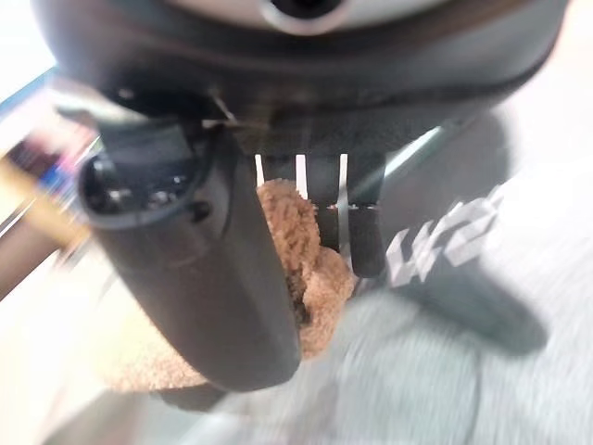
Q: Kindly provide the distance between the surface at (307,276) and the surface at (119,274). [cm]
A: 5.2 cm.
Q: Is the camera closer to the surface at (279,186) than to the surface at (179,295)?
A: No.
Q: how about the surface at (307,276), is it farther than 20 cm from the camera
A: No.
Q: Find the real distance, not the image one, between the surface at (179,295) and the surface at (242,305). [cm]
A: 1.4 cm.
Q: Guess how far the surface at (311,281) is from the lens. [cm]
A: 9.2 cm.
Q: Can you tell how far the surface at (119,274) is from the camera in cm?
A: 6.0 cm.
Q: quick q: the surface at (311,341) farther from cam than the surface at (242,305)?
A: Yes.
